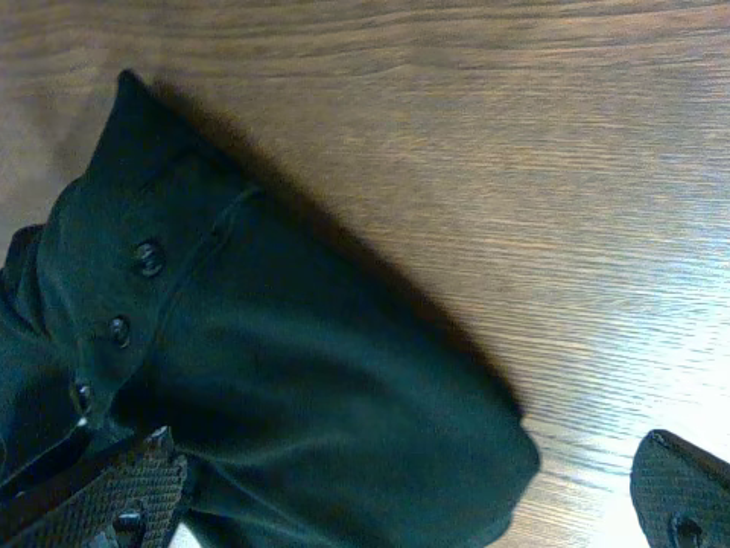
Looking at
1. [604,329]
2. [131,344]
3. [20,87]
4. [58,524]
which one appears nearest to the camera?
[58,524]

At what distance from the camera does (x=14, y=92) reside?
0.836 ft

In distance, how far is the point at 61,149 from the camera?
0.257 metres

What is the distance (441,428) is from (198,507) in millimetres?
114

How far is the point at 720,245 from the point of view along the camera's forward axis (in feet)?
0.493

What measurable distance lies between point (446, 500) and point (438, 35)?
173 millimetres

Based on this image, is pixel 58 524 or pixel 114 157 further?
pixel 114 157

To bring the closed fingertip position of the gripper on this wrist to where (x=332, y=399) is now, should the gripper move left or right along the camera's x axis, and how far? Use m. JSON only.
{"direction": "left", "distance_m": 0.020}

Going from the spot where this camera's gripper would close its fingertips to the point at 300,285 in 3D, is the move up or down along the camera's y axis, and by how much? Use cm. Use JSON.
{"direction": "up", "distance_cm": 3.0}

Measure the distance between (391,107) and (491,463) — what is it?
0.458 ft

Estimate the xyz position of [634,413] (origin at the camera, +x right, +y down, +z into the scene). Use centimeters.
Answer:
(10.6, 5.4, 18.4)

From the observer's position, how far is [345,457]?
197 millimetres

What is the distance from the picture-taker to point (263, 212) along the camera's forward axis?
19.1 centimetres

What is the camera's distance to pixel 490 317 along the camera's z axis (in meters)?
0.194

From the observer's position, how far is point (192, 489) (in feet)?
0.712

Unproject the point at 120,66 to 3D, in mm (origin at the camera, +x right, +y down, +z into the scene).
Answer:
(-106, -90, 223)

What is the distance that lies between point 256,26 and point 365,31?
0.148 ft

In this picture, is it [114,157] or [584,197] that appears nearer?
[584,197]

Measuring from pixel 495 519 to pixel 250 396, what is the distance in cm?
10.9

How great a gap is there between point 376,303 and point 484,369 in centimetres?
5.6

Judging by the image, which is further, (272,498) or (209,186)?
(272,498)

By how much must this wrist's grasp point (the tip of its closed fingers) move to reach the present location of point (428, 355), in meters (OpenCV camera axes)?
(0.016, -0.004, 0.089)

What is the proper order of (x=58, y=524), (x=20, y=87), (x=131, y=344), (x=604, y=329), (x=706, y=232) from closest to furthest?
(x=58, y=524) < (x=706, y=232) < (x=604, y=329) < (x=131, y=344) < (x=20, y=87)

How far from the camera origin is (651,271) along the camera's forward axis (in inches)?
6.38

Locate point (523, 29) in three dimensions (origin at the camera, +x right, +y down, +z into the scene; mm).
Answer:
(50, -77, 152)

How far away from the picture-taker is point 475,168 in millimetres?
174

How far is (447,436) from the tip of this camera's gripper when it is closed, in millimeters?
100
